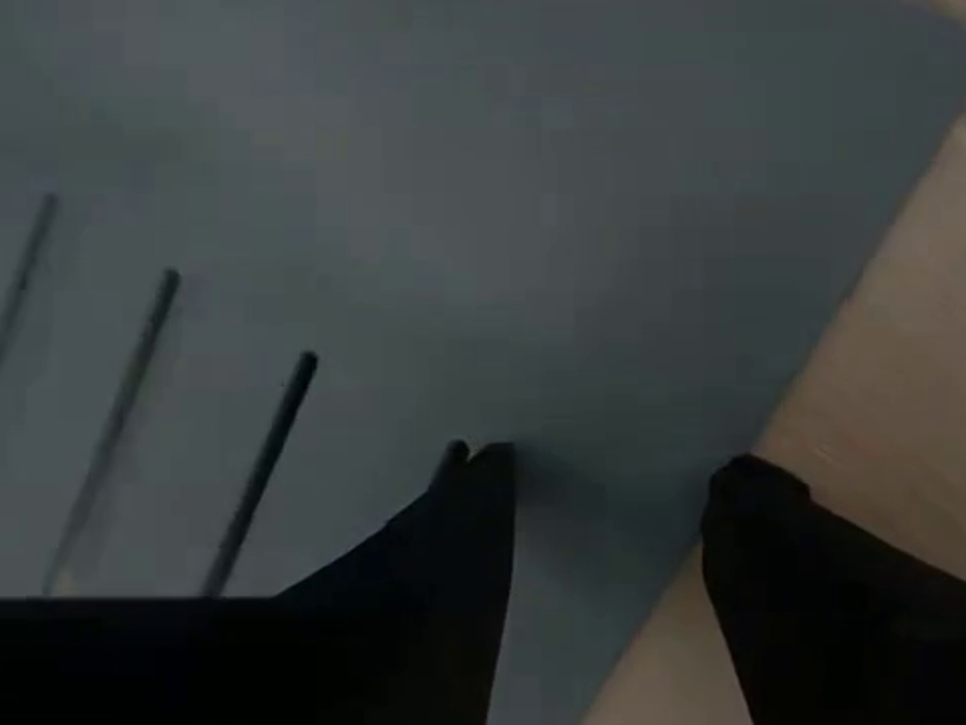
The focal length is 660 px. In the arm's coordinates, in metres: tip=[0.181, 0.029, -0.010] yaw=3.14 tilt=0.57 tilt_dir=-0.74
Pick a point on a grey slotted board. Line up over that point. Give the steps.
Grey slotted board: pixel (538, 202)
Going straight down, the gripper lands at: (615, 475)
Error right in the image ≈ -0.012 m
Error up in the image ≈ 0.048 m
Image right, in the arm's axes = (cos(yaw), sin(yaw)) = (cos(3.14), sin(3.14)) = (-1.000, 0.002)
Image up, in the arm's axes = (-sin(yaw), cos(yaw)) = (-0.002, -1.000)
Move = error right × image right + error up × image up = -0.012 × (-1.000, 0.002) + 0.048 × (-0.002, -1.000) = (0.012, -0.048) m
New position = tip + move = (0.181, 0.029) + (0.012, -0.048) = (0.193, -0.019) m
Distance to move = √(0.012² + (-0.048)²) = 0.049 m
Lined up already (within 0.02 m)? 0.049 ≥ 0.02, so no
